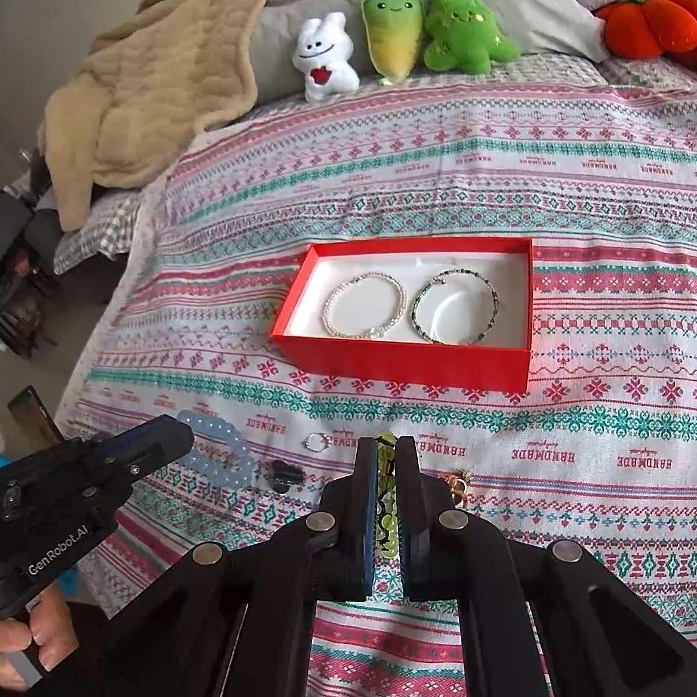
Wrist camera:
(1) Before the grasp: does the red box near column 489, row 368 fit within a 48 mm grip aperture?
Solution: No.
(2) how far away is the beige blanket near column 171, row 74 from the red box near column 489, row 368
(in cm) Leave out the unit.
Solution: 105.4
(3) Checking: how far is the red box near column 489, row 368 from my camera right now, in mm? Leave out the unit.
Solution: 222
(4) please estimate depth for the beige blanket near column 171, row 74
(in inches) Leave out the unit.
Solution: 24.4
